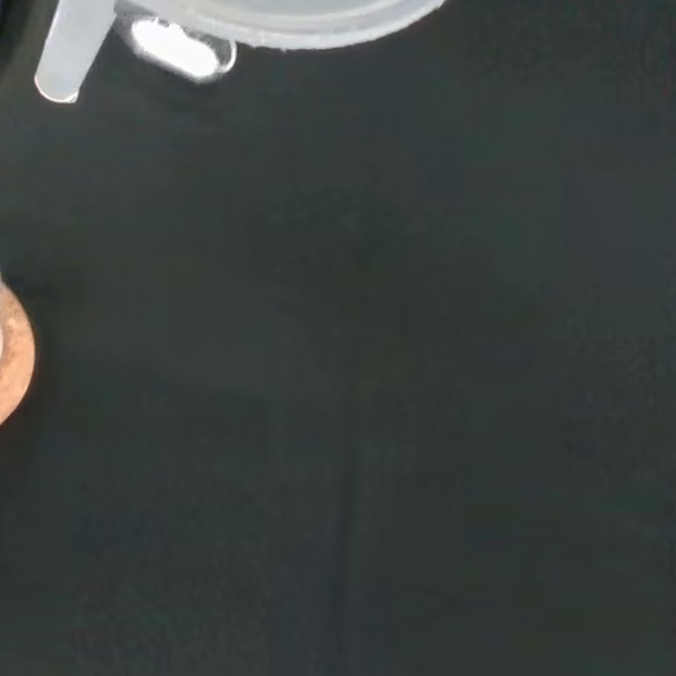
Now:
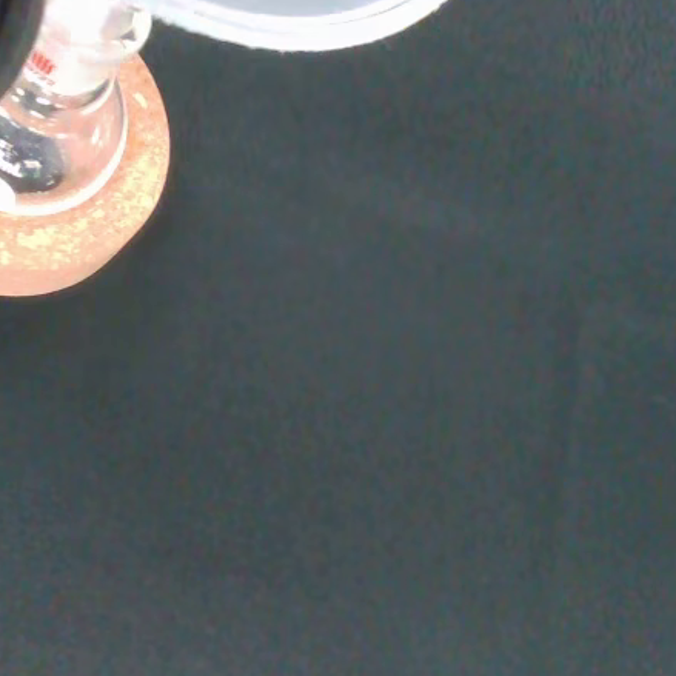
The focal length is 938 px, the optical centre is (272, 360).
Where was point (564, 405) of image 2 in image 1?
[345, 516]
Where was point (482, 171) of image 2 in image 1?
[274, 348]
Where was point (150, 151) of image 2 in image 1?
[20, 358]
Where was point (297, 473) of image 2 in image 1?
[140, 579]
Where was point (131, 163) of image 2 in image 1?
[6, 367]
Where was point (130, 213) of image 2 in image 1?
[6, 400]
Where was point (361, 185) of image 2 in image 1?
[182, 364]
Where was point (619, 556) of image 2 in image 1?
[394, 628]
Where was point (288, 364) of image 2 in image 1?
[131, 498]
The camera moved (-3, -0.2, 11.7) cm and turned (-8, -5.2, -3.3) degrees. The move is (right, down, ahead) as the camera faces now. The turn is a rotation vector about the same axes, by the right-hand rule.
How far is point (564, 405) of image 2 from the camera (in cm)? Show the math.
Match in image 1: (345, 516)
Lens distortion: small
Corrected for the turn = (345, 516) rotated by (8, 5.2, 3.3) degrees = (425, 391)
Parallax in x = 425 - 564 = -139 px
Pixels from centre = 425 - 272 = 153 px
Depth = (focal length * move right - pixels from centre * move ahead) / parallax = (938 * (-3) - 153 * 11.7) / (-139) = (-2814 - 1790.1) / (-139) = -4604.1 / (-139) = 33.1 cm
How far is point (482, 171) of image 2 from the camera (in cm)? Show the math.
Match in image 1: (274, 348)
Lens distortion: small
Corrected for the turn = (274, 348) rotated by (8, 5.2, 3.3) degrees = (365, 218)
Parallax in x = 365 - 482 = -117 px
Pixels from centre = 365 - 272 = 93 px
Depth = (focal length * move right - pixels from centre * move ahead) / parallax = (938 * (-3) - 93 * 11.7) / (-117) = (-2814 - 1088.1) / (-117) = -3902.1 / (-117) = 33.4 cm
